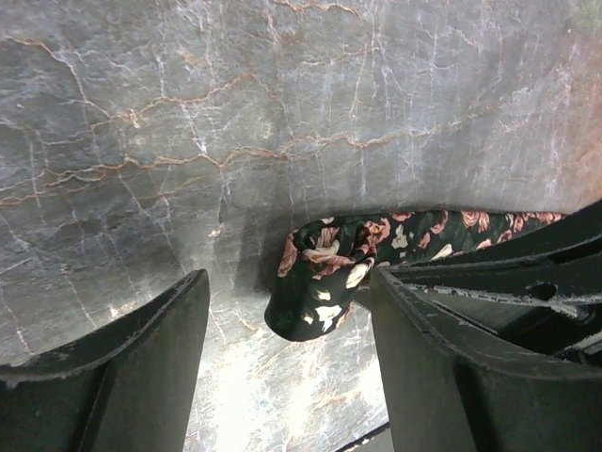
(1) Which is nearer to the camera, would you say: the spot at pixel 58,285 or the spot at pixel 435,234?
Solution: It looks like the spot at pixel 58,285 is nearer.
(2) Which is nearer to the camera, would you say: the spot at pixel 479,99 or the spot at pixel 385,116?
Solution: It looks like the spot at pixel 385,116 is nearer.
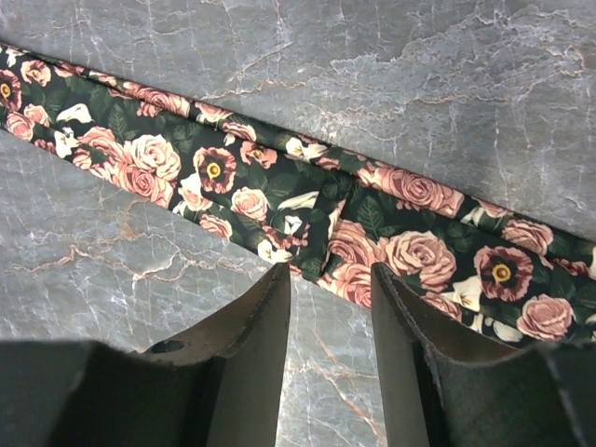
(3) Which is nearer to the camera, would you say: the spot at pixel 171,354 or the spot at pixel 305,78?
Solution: It looks like the spot at pixel 171,354 is nearer.
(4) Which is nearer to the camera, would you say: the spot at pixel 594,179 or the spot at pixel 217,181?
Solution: It looks like the spot at pixel 594,179 is nearer.
